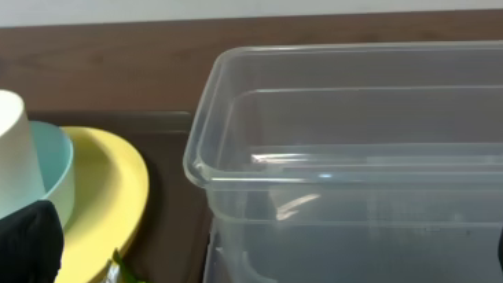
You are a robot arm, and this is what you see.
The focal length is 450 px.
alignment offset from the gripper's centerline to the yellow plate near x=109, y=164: Left by 132mm, then down by 135mm.
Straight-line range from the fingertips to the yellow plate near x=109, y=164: 288mm.
